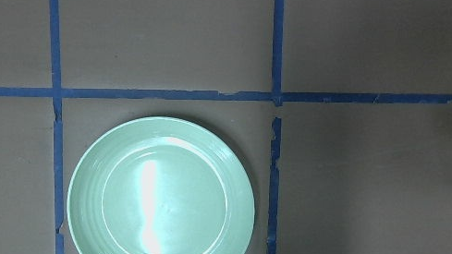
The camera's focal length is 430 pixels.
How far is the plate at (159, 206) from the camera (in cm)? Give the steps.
Real size ≈ 20.6 cm
Edges: (67, 209), (254, 209)
Size in pixels = 254 - 67 = 187 px
Distance = focal length × real size / size in pixels = 430 × 20.6 / 187 = 47.4 cm
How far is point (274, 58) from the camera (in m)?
0.457
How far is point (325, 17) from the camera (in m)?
0.449
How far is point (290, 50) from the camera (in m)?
0.455
